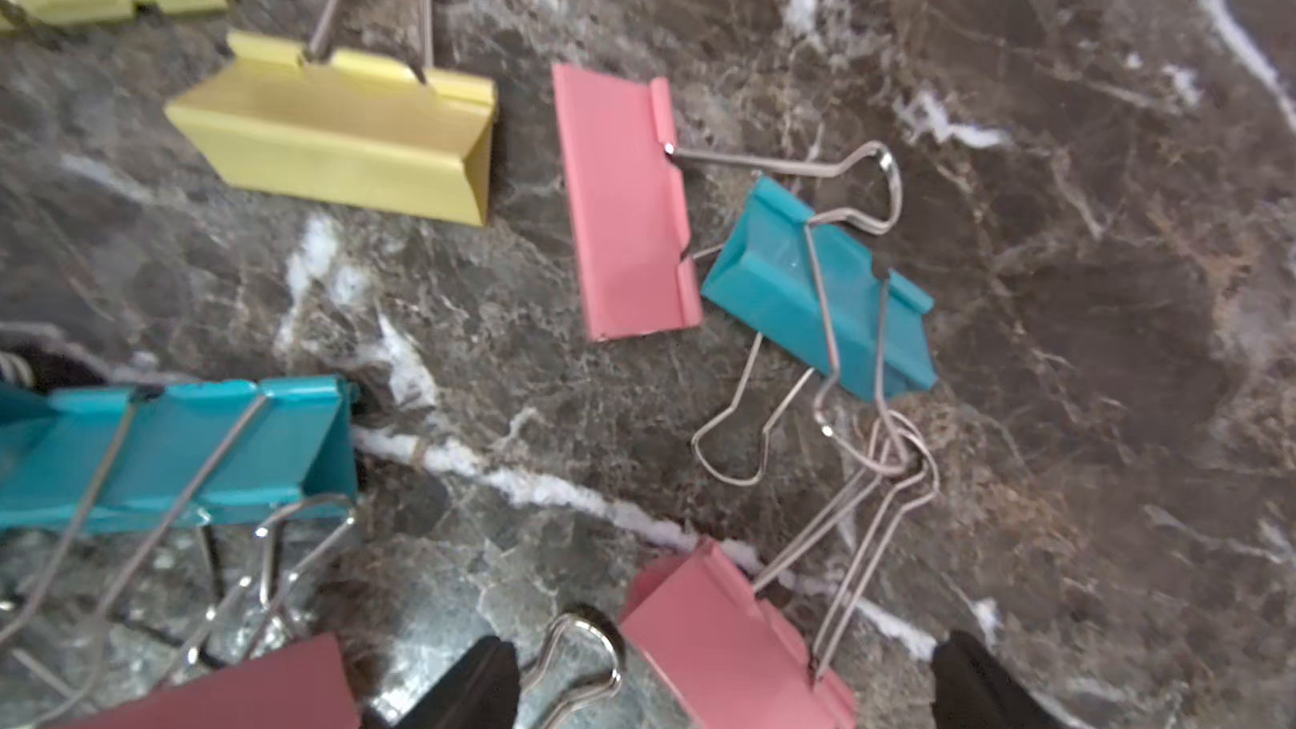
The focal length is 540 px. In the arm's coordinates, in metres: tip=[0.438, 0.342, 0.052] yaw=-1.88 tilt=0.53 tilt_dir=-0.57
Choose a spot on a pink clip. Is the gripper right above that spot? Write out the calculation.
Pink clip: pixel (736, 695)
Going straight down, the gripper lands at: (710, 630)
Error right in the picture ≈ 0.005 m
Error up in the picture ≈ -0.013 m
Picture right, in the arm's axes = (cos(yaw), sin(yaw)) = (cos(-1.88), sin(-1.88)) = (-0.304, -0.953)
Picture up, in the arm's axes = (-sin(yaw), cos(yaw)) = (0.953, -0.304)
Move = error right * picture right + error up * picture up = 0.005 * (-0.304, -0.953) + (-0.013) * (0.953, -0.304) = (-0.014, -0.001) m
New position = tip + move = (0.438, 0.342) + (-0.014, -0.001) = (0.424, 0.341) m
Length of the move = sqrt((-0.014)^2 + (-0.001)^2) = 0.014 m
Lined up (within 0.02 m)? 0.014 < 0.02, so yes
